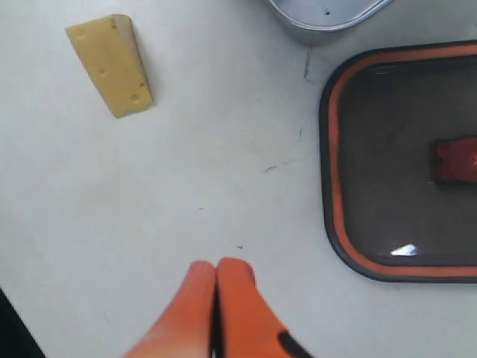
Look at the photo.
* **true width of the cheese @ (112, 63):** 4 centimetres
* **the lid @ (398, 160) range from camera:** 29 centimetres
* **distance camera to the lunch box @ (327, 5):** 31 centimetres
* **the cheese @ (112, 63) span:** 7 centimetres
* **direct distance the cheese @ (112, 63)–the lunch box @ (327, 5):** 16 centimetres
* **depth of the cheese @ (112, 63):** 30 centimetres
